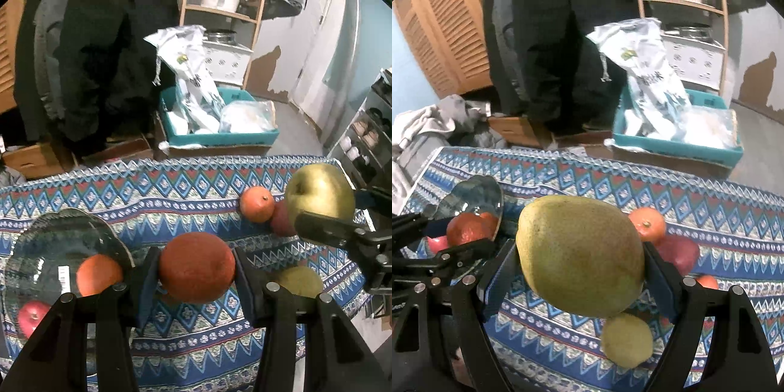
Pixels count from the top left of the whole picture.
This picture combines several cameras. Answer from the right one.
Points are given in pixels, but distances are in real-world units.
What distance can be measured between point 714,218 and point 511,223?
1.197 feet

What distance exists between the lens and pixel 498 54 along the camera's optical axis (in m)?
0.431

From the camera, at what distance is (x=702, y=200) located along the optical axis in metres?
0.279

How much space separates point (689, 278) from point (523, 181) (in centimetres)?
37.0

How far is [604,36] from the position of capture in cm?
31.8

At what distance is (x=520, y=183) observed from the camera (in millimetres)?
384

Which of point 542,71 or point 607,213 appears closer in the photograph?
point 607,213

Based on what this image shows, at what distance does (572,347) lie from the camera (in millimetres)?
201

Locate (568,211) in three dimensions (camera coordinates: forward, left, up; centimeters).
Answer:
(9.1, 0.9, -0.8)

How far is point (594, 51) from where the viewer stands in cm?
41.7

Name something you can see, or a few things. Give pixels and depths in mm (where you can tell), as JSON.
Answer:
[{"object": "dark red apple", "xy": [679, 251], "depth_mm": 205}, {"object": "slatted wooden door", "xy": [448, 44]}, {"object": "yellow pear", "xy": [625, 339], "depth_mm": 164}, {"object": "big green-yellow mango", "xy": [580, 254], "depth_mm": 81}]

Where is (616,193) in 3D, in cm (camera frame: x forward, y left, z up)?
(32.1, -4.9, 0.5)

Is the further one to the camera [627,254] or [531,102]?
[531,102]

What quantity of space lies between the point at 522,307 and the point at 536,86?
1.798ft

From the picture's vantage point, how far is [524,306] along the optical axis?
233mm

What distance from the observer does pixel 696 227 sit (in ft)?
0.887

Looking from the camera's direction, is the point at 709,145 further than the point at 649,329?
Yes

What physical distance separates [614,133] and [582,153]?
298mm
